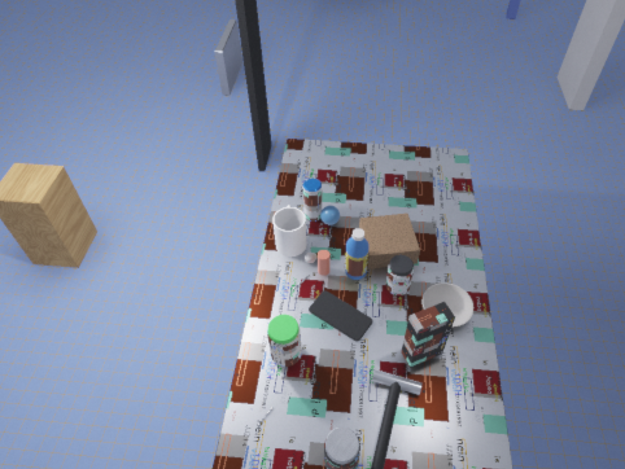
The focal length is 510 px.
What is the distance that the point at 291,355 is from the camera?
117.5 centimetres

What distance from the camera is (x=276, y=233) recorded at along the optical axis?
1.371 m

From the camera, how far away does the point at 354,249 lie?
1279mm

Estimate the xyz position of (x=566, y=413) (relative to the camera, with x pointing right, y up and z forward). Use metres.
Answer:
(0.860, -0.609, 1.727)

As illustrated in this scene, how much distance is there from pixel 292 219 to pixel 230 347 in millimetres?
717

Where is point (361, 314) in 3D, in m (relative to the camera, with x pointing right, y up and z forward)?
(0.123, -0.201, 1.292)

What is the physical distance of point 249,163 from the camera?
8.398 feet

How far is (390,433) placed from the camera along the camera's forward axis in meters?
1.097

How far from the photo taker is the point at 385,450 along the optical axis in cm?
107.1

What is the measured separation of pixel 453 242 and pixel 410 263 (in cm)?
23.3

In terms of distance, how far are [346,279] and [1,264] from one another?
1.618 meters

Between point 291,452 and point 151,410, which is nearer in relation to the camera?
point 291,452

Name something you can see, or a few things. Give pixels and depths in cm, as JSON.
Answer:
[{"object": "phone", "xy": [341, 315], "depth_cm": 129.1}, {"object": "jar", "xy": [284, 340], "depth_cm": 112.5}, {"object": "box", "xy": [427, 333], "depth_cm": 109.7}]

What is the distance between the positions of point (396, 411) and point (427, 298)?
30.5 centimetres

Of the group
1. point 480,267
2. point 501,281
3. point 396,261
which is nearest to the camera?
point 396,261

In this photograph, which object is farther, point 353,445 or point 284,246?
point 284,246

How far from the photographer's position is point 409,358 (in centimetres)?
119.0

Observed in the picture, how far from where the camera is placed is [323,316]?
129.1 cm
